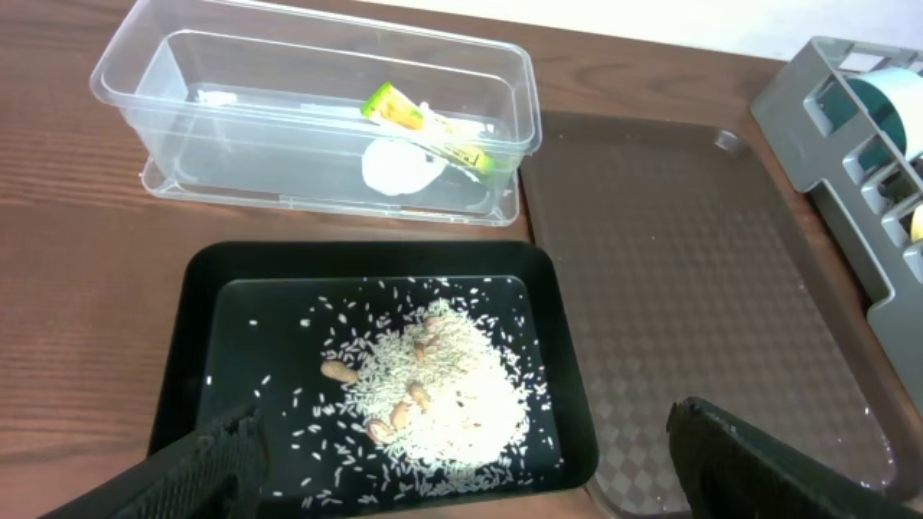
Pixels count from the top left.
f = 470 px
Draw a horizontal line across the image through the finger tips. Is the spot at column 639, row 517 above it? No
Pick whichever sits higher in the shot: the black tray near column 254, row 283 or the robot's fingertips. The black tray near column 254, row 283
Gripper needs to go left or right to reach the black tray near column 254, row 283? Left
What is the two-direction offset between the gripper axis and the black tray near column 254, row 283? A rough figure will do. Left by 16 centimetres, then down by 10 centimetres
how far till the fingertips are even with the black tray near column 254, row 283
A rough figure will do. Approximately 25 centimetres
